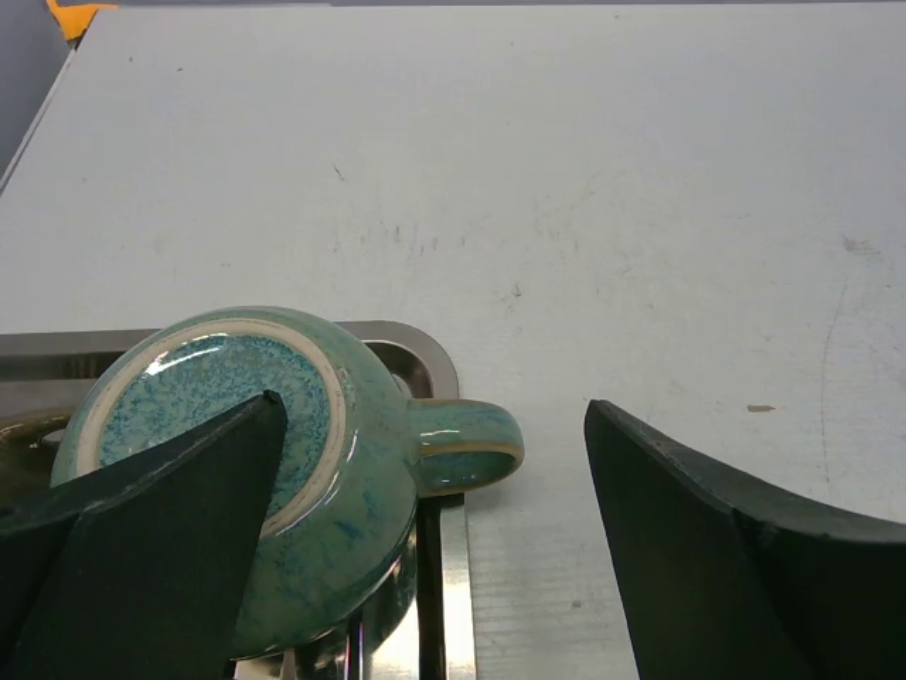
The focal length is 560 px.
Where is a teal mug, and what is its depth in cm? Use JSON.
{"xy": [370, 449], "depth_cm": 15.2}
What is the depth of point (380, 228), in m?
0.304
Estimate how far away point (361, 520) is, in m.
0.147
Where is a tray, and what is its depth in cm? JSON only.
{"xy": [414, 631], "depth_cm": 19.8}
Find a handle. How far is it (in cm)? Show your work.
Location: (470, 439)
Edge pixels: (462, 400), (472, 487)
Apparent size = √((472 − 462)² + (487 − 400)²) = 88 px
Actual size ≈ 3.0 cm
Distance = focal length × actual size / apparent size = 560 × 3.0 / 88 = 19.1 cm
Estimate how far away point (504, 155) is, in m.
0.339
